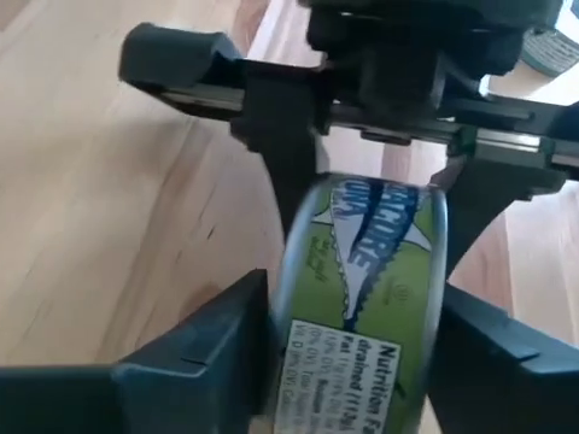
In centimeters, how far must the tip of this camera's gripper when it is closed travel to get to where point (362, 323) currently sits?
3.3

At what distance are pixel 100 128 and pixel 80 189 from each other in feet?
0.096

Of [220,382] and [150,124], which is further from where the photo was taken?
[150,124]

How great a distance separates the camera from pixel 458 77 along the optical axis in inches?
4.44

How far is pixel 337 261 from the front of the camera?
0.079m

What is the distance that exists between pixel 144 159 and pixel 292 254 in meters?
0.106

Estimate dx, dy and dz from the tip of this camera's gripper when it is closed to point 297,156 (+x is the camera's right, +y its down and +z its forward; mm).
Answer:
(-12, -37, 12)

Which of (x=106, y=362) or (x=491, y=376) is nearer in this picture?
(x=491, y=376)

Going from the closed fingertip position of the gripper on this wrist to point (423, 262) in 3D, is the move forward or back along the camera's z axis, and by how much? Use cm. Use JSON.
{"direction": "back", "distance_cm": 3.1}

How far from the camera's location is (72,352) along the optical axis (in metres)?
0.126

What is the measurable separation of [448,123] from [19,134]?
154mm

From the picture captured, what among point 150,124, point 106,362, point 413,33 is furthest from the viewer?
point 150,124

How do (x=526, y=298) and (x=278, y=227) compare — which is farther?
(x=526, y=298)

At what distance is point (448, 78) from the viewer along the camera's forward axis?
113 mm

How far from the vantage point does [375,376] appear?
2.96 inches

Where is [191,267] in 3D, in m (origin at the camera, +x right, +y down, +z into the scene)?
(-0.038, 0.019, 0.152)

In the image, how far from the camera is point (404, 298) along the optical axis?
76mm

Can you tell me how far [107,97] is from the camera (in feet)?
0.558

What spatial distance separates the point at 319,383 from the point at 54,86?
0.159 meters

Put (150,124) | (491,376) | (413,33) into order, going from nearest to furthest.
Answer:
(491,376)
(413,33)
(150,124)

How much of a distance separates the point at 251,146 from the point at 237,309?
61mm

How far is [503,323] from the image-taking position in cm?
7.1

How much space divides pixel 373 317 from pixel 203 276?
0.091m

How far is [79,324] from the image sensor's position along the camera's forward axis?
13.0 centimetres

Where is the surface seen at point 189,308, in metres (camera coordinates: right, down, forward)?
(-0.036, 0.034, 0.145)

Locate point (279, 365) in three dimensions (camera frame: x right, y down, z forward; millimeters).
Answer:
(-2, 30, 79)

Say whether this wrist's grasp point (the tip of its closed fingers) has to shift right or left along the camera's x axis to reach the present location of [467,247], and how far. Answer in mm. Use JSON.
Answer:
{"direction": "right", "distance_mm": 43}
